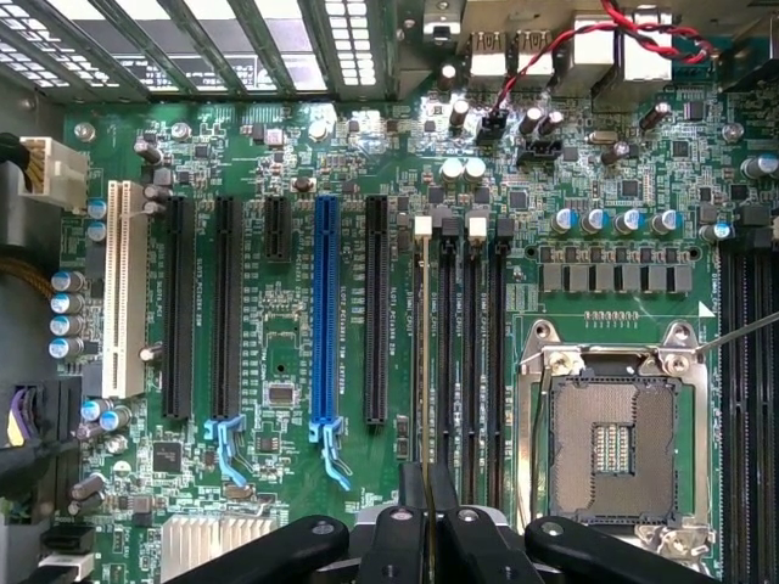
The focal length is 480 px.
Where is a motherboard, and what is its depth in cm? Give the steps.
Location: (329, 295)
Endpoints: (57, 339), (718, 330)
Span in pixels = √((718 − 57)² + (339 − 330)²) = 661 px
Real span ≈ 27.1 cm
Distance from the camera = focal length × real span ÷ span in pixels = 480 × 27.1 ÷ 661 = 19.7 cm
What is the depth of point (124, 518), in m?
0.199
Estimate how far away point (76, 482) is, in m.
0.197
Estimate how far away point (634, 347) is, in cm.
19.4
